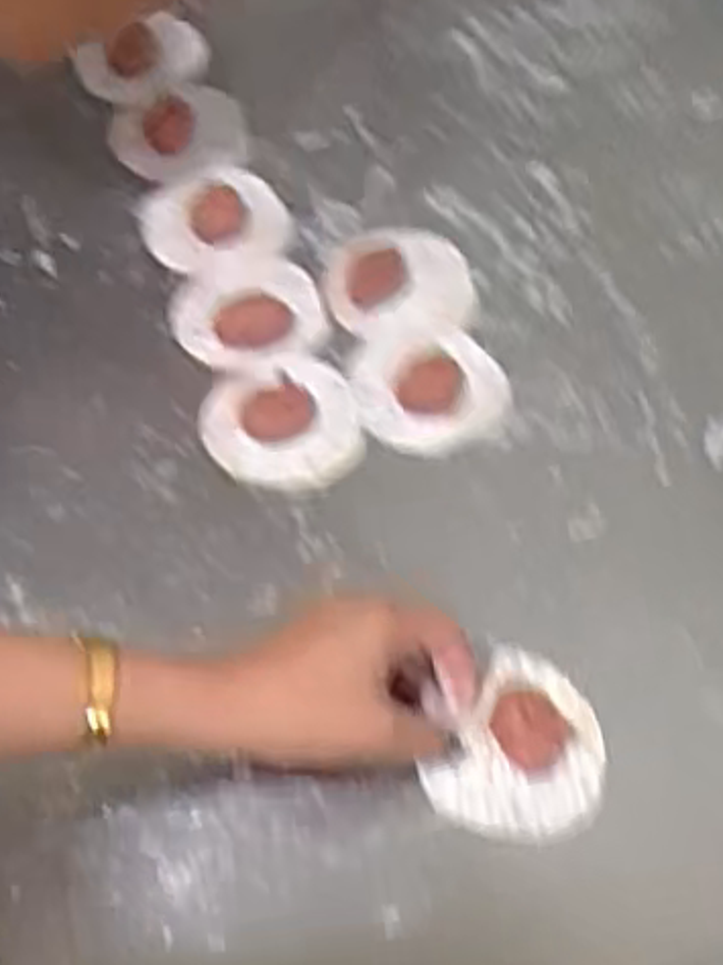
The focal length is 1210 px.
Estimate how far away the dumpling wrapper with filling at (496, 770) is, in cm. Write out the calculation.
Edges: (552, 663), (450, 823)
True span: about 8.5 cm
Apparent span = sqrt((552 - 450)^2 + (823 - 663)^2) = 190 px
Distance from the camera = focal length * true span / apparent span = 1210 * 8.5 / 190 = 54.1 cm
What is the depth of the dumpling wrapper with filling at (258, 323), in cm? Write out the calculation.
Edges: (168, 317), (327, 318)
True span: about 9.0 cm
Apparent span = sqrt((327 - 168)^2 + (318 - 317)^2) = 159 px
Distance from the camera = focal length * true span / apparent span = 1210 * 9.0 / 159 = 68.5 cm
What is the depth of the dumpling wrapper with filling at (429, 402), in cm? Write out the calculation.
Edges: (352, 392), (511, 392)
True span: about 8.6 cm
Apparent span = 511 - 352 = 159 px
Distance from the camera = focal length * true span / apparent span = 1210 * 8.6 / 159 = 65.4 cm
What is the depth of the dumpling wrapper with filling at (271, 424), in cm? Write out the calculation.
Edges: (197, 426), (364, 426)
True span: about 8.7 cm
Apparent span = 364 - 197 = 167 px
Distance from the camera = focal length * true span / apparent span = 1210 * 8.7 / 167 = 63.0 cm
